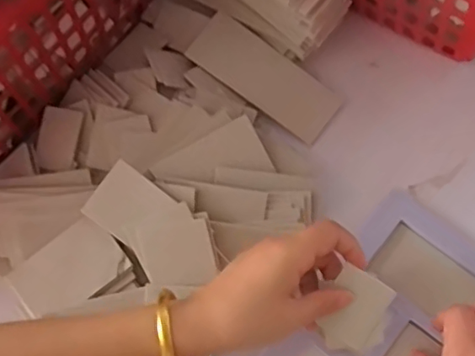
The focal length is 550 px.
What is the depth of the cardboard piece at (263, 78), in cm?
50.6
